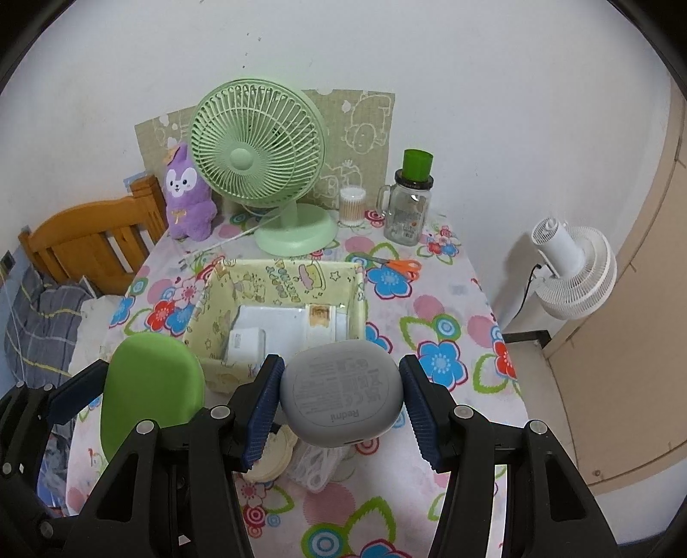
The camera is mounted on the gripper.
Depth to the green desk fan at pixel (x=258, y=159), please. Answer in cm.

30.9 cm

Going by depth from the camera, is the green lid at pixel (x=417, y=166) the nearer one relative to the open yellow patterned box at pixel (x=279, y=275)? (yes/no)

no

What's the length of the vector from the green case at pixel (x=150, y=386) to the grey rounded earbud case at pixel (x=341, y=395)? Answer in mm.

101 mm

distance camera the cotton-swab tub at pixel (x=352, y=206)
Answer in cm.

52.5 cm

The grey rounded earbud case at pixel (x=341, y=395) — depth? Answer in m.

0.099 m

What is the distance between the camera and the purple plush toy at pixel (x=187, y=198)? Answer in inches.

18.2 in

